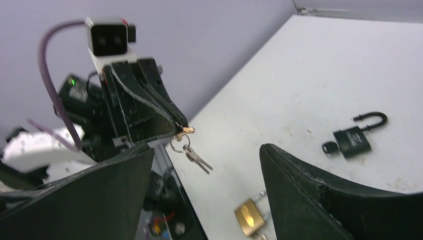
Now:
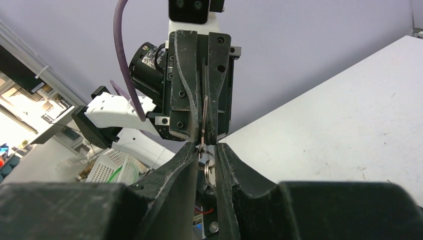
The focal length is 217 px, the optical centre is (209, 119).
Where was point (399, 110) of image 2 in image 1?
[302, 74]
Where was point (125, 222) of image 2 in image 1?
on the gripper
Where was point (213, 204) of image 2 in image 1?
[173, 206]
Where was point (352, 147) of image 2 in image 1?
[276, 113]
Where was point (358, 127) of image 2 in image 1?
[277, 96]
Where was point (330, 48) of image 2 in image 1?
[239, 37]
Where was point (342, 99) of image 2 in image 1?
[260, 77]
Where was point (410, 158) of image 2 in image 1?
[317, 107]
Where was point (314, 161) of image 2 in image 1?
[251, 135]
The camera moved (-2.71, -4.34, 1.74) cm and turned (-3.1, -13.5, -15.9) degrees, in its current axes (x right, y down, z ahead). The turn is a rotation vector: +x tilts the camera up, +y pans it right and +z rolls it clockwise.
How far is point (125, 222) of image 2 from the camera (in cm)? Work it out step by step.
Match in image 1: it moves with the camera, so can't triangulate
Depth ≈ 3.9 cm
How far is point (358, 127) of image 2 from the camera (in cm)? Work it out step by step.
Match in image 1: (277, 96)
Lens distortion: small
Corrected for the turn = (277, 96) rotated by (3.1, 13.5, 15.9) degrees = (345, 110)
Parallax in y = 110 - 127 = -17 px
Pixels from centre = 110 - 119 = -9 px
Depth = (focal length · move down - pixels from centre · move ahead) / parallax = (217 · (-4.34) - (-9) · 1.74) / (-17) = (-941.78 - (-15.66)) / (-17) = -926.12 / (-17) = 54.5 cm
